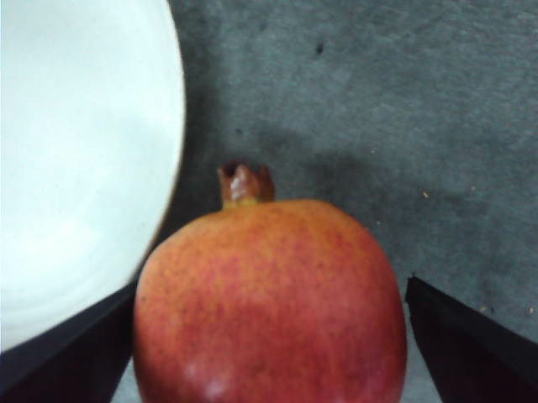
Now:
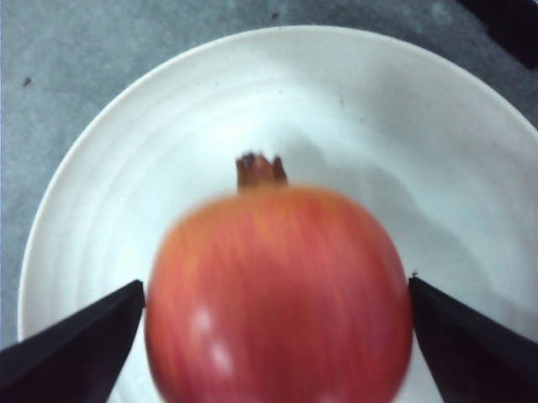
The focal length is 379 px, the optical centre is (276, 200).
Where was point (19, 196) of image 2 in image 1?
out of view
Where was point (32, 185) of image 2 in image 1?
out of view
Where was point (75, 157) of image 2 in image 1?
out of view
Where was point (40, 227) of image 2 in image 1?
out of view
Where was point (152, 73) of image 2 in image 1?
out of view
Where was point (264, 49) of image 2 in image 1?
out of view
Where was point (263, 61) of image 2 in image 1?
out of view
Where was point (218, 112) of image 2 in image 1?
out of view
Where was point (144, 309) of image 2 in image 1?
on the gripper
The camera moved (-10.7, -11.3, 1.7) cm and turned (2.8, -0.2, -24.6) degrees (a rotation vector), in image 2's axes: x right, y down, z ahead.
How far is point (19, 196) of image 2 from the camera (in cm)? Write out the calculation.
In image 1: out of view, so can't triangulate
Depth by eye ≈ 17.6 cm
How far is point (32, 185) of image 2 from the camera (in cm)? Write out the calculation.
In image 1: out of view, so can't triangulate
Depth by eye ≈ 17.6 cm
